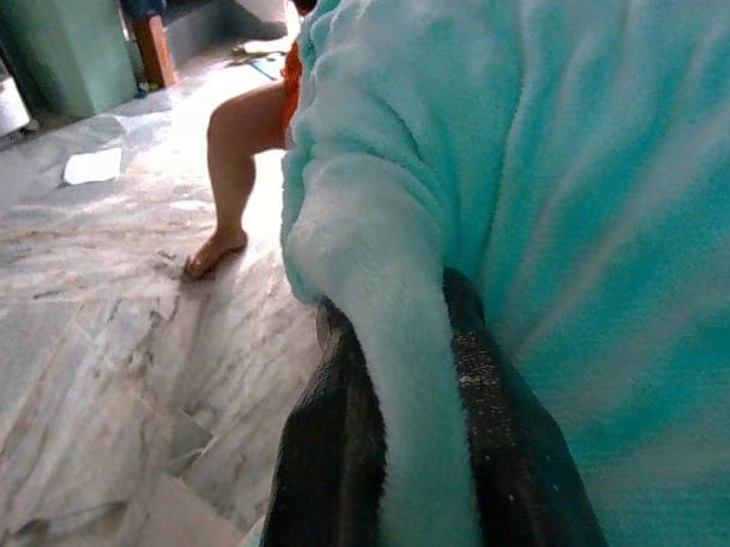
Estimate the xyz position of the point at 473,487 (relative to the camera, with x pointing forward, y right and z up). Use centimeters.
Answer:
(5.6, 1.2, -2.5)

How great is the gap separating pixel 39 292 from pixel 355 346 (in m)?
1.395

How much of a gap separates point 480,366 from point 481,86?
7.1 cm

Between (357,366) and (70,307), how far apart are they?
51.41 inches

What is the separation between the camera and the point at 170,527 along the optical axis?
810 mm

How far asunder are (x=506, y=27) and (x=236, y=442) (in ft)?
3.025

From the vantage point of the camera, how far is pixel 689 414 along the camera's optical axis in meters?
0.075

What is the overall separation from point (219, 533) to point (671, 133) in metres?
0.891

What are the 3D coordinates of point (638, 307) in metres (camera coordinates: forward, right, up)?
(0.084, 0.047, -0.006)

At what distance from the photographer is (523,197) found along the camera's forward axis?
0.328 feet

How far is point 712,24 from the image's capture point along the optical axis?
9.5 cm

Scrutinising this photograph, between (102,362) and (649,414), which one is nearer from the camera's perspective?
(649,414)

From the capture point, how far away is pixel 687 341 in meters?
0.078

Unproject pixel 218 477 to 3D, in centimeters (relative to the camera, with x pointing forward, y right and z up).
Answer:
(86.7, -25.7, -35.8)

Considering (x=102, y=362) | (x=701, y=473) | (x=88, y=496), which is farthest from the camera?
(x=102, y=362)

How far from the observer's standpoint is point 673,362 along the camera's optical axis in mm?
78

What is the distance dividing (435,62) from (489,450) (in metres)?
0.086

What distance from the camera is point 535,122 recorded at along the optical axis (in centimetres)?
10.3

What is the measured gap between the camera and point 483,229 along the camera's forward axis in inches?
3.99

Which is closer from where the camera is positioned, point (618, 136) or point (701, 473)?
point (701, 473)

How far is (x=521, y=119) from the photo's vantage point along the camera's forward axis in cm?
10.4

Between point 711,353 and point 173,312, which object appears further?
point 173,312

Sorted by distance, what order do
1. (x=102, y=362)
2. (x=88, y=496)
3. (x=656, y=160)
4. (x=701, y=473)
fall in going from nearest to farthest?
(x=701, y=473), (x=656, y=160), (x=88, y=496), (x=102, y=362)
